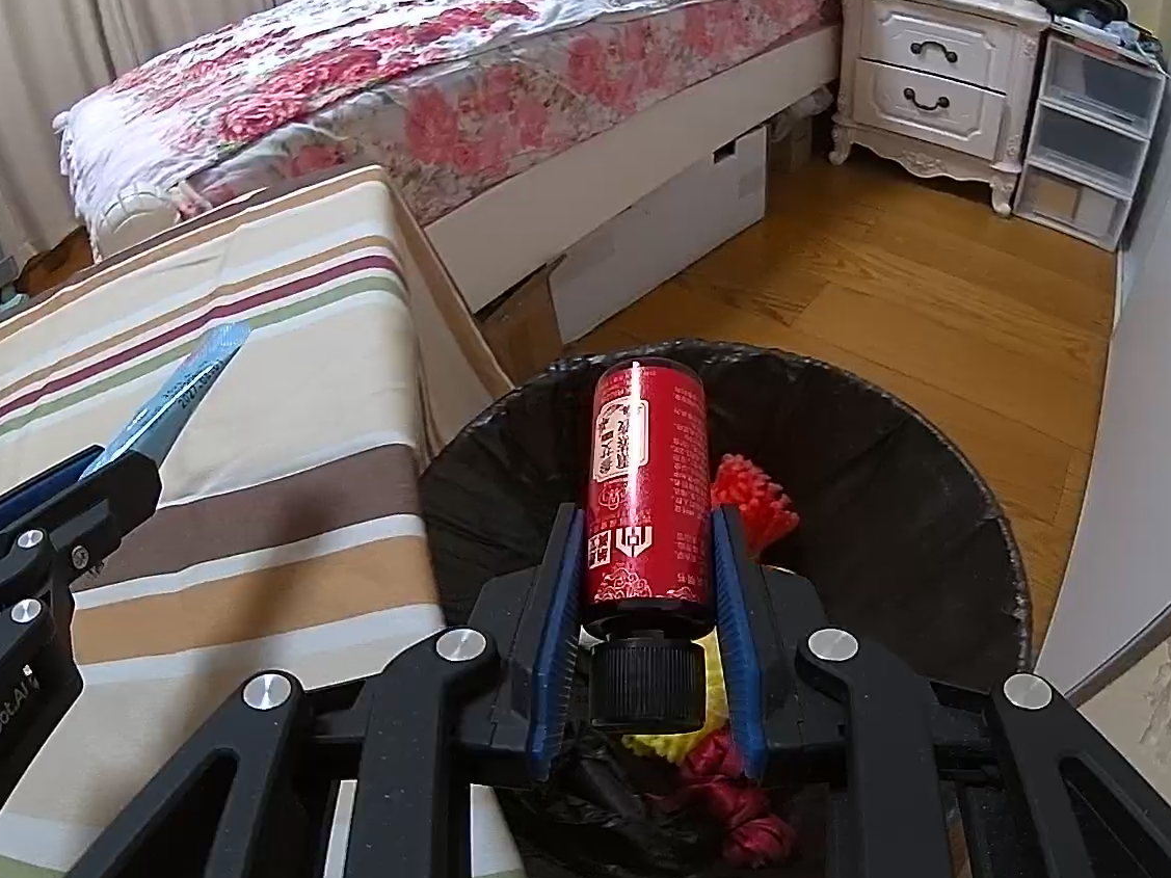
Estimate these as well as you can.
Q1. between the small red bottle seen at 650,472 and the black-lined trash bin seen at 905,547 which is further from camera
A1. Probably the black-lined trash bin.

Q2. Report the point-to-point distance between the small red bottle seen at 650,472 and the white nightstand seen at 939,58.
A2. Approximately 162.4cm.

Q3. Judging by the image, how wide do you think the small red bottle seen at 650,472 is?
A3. Around 2.1cm across.

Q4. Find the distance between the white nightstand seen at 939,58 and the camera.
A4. Roughly 134.3cm from the viewpoint.

